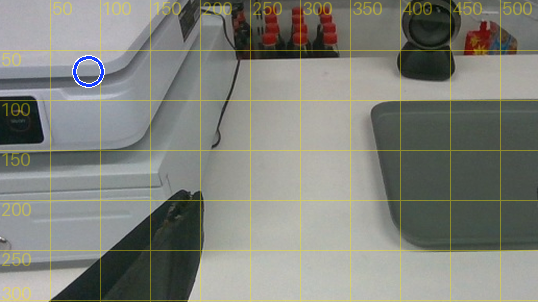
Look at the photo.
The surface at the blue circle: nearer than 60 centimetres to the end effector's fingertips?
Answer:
yes
